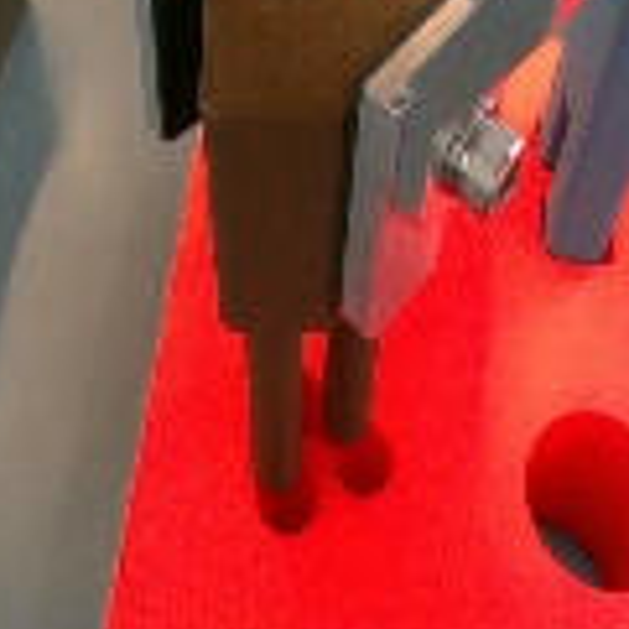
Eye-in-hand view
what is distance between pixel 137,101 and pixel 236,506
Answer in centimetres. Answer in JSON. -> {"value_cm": 17.0}
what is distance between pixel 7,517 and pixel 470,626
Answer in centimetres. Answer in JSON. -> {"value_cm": 14.3}
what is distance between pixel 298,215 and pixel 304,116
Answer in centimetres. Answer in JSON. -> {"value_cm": 1.6}
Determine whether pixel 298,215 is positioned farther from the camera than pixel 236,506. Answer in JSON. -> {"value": false}
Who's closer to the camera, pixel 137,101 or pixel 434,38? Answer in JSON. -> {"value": "pixel 434,38"}
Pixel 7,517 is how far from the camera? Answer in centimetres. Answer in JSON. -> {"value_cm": 24.3}
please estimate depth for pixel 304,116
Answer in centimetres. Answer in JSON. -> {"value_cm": 11.6}
